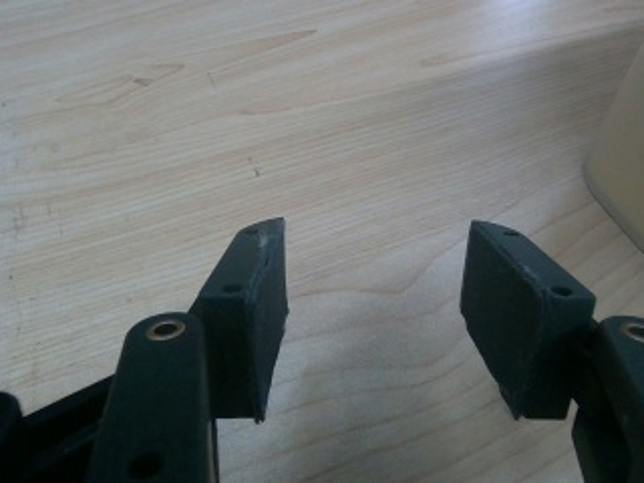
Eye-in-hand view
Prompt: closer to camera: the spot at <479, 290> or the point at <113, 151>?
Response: spot at <479, 290>

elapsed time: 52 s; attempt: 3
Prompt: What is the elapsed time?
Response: 52 s

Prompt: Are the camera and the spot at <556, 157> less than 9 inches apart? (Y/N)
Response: Y

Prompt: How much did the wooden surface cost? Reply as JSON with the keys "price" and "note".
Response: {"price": null, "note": "The photo doesn't show what the surface cost."}

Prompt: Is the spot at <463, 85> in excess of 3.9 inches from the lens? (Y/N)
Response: Y

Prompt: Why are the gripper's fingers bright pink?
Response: They aren't pink; they're black.

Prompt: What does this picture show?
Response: Two dark gripper fingers are held open over a light wood-grain surface, with part of a pale beige object at the right edge.

